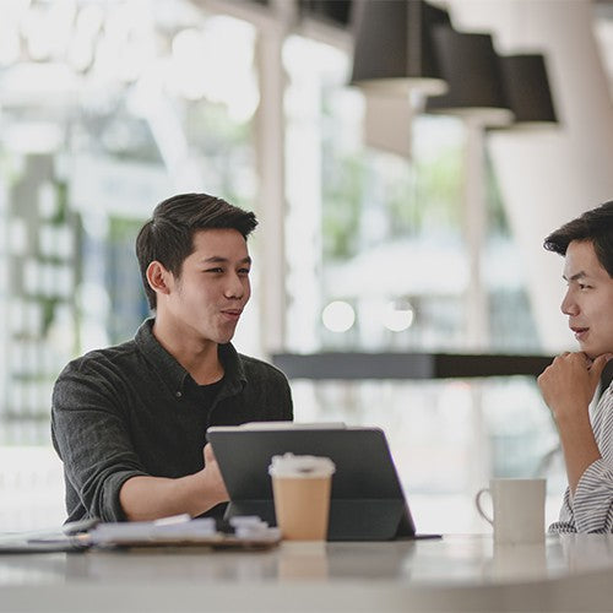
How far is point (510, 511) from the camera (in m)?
3.80
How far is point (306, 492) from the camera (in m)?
3.67
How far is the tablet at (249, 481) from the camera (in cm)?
388.9
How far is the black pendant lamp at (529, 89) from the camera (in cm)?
1120.9
